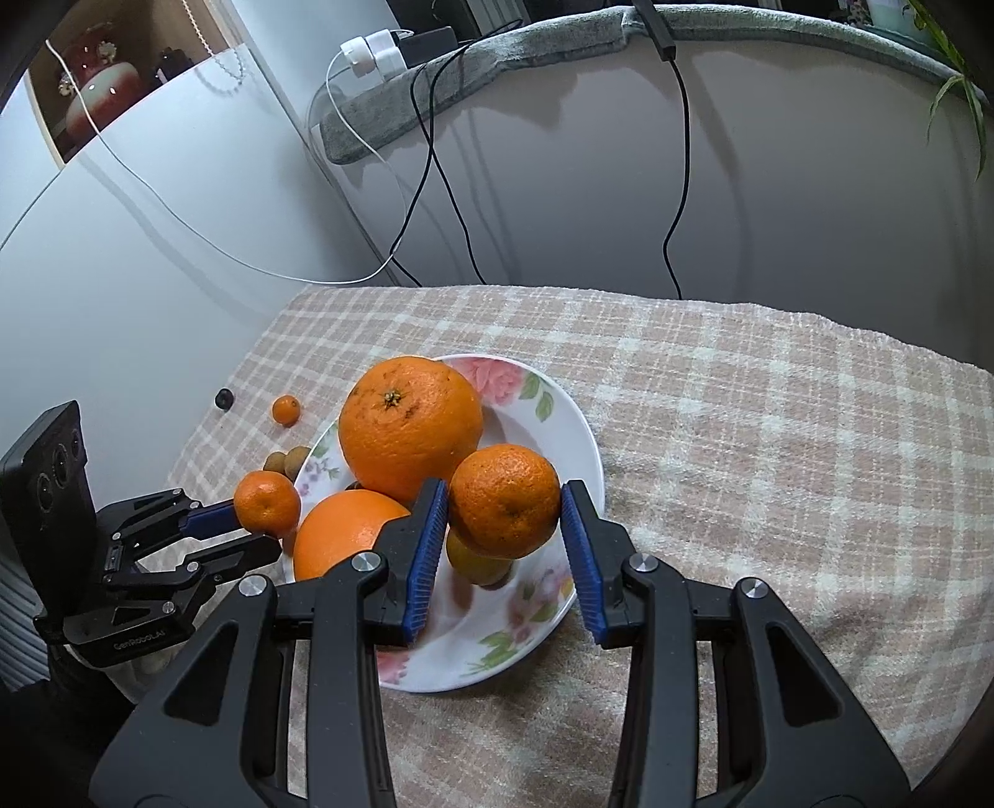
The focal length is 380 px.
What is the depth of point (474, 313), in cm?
29.8
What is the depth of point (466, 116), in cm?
32.7
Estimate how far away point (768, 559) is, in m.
0.126
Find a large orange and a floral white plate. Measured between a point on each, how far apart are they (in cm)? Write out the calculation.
Large orange: pixel (412, 416), depth ≈ 16.6 cm
Floral white plate: pixel (478, 632), depth ≈ 13.8 cm
Difference in the image plane ≈ 9.4 cm
Depth difference = 16.6 - 13.8 = 2.8 cm
Distance = √(difference in the image plane² + depth difference²) = √(9.4² + 2.8²) = 9.8 cm
